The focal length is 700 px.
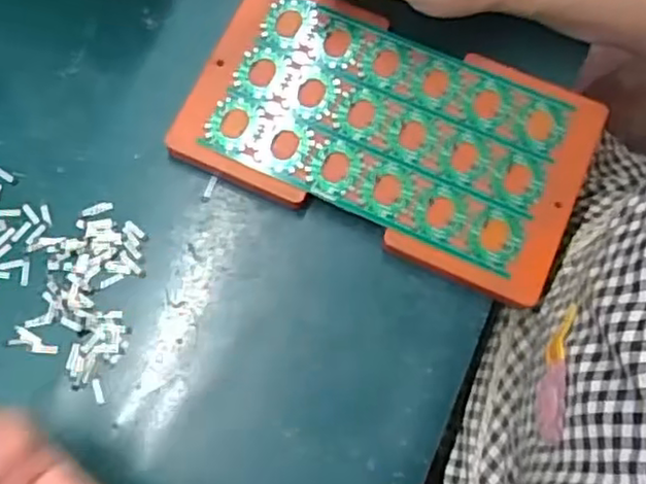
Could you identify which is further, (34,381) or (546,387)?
(34,381)

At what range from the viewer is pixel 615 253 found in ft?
1.062

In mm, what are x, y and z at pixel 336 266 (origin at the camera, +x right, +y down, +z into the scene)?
(8, 15, 420)

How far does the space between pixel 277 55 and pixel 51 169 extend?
0.526 feet

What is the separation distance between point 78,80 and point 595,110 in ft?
1.074

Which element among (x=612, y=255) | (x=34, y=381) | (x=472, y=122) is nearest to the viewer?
(x=612, y=255)

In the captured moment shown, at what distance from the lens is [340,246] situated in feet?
1.394

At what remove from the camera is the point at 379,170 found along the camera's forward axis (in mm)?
419

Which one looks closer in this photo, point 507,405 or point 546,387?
point 546,387

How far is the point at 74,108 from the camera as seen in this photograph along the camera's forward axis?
17.50 inches

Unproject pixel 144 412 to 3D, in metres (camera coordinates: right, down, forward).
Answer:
(-0.101, 0.097, 0.389)

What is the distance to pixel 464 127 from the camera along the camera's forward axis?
429 mm

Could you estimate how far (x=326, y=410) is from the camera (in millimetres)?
393

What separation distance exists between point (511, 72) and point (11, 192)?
12.64 inches

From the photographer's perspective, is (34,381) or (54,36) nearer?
(34,381)

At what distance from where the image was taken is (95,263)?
1.348ft

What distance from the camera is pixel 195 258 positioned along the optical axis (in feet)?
1.369

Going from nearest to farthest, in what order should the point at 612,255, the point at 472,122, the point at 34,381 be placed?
the point at 612,255 < the point at 34,381 < the point at 472,122

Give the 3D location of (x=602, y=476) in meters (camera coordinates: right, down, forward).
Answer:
(0.108, 0.091, 0.278)

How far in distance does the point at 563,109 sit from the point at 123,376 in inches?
12.07

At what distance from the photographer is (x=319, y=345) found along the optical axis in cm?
40.3

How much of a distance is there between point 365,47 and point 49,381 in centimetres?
27.9
